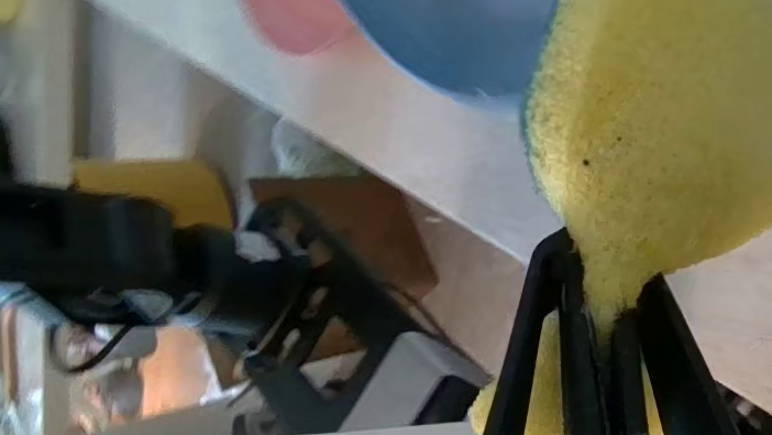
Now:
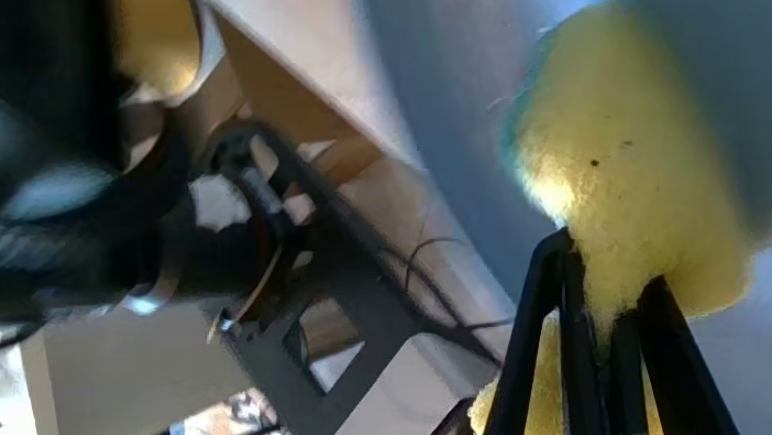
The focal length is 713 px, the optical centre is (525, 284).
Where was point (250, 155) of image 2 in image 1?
[281, 221]
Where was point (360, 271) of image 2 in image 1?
[365, 296]
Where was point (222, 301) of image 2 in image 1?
[249, 331]
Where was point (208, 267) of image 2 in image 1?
[241, 294]
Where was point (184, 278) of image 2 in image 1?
[222, 299]
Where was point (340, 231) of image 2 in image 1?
[349, 266]
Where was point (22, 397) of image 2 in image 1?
out of view
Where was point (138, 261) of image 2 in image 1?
[191, 269]
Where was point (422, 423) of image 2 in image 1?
[410, 403]
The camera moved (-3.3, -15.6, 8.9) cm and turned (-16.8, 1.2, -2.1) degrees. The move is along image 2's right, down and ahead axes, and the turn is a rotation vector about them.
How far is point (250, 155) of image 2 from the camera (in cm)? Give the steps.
Match in image 1: (281, 221)
Lens distortion: small
Corrected for the turn = (281, 221) rotated by (16.8, -1.2, 2.1) degrees = (252, -14)
Disparity in y = -14 - 155 = -169 px
Pixels from centre = -14 - 284 = -298 px
Depth = (focal length * move down - pixels from centre * move ahead) / disparity = (713 * (-15.6) - (-298) * 8.9) / (-169) = (-11122.8 - (-2652.2)) / (-169) = -8470.6 / (-169) = 50.1 cm
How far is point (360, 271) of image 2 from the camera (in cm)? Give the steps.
Match in image 1: (365, 296)
Lens distortion: small
Corrected for the turn = (365, 296) rotated by (16.8, -1.2, 2.1) degrees = (346, 75)
Disparity in y = 75 - 271 = -196 px
Pixels from centre = 75 - 284 = -209 px
Depth = (focal length * move down - pixels from centre * move ahead) / disparity = (713 * (-15.6) - (-209) * 8.9) / (-196) = (-11122.8 - (-1860.1)) / (-196) = -9262.7 / (-196) = 47.3 cm
